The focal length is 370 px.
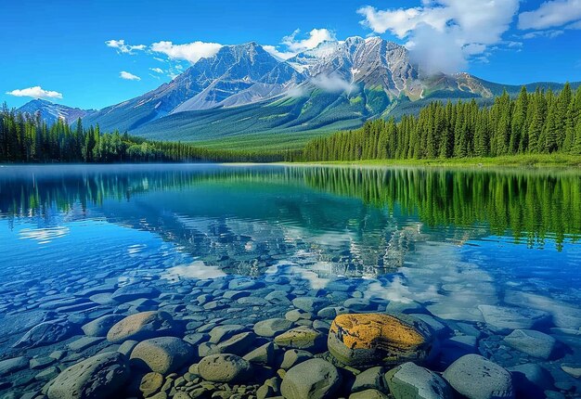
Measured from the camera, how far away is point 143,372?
343 inches

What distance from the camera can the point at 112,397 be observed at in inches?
309

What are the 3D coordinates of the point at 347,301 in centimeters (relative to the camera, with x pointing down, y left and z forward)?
(349, -196, 1284)

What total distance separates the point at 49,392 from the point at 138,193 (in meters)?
44.7

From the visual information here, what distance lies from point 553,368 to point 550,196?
35811 millimetres

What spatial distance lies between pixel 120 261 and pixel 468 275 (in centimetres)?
1577

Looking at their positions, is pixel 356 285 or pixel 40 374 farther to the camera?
pixel 356 285

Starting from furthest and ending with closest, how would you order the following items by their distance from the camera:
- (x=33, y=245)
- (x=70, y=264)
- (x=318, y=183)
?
(x=318, y=183) > (x=33, y=245) > (x=70, y=264)

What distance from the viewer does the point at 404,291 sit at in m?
13.7

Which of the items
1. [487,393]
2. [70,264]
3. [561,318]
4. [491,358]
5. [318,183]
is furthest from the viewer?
[318,183]

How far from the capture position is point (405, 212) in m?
31.9

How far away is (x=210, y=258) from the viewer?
18.5 metres

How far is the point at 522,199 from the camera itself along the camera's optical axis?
3650 centimetres

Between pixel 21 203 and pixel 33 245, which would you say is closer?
pixel 33 245

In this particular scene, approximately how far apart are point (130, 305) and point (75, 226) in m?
17.1

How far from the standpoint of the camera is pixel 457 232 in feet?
77.6

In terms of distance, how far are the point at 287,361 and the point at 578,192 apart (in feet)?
145

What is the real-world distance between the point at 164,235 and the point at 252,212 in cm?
1151

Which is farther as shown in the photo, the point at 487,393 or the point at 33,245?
the point at 33,245

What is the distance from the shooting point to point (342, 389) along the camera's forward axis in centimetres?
811

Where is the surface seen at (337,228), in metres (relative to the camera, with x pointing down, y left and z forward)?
(2.03, -3.25, 25.94)

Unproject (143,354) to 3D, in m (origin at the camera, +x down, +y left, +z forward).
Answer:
(3.82, 3.62, 9.20)

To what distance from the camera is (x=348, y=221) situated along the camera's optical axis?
28906 mm
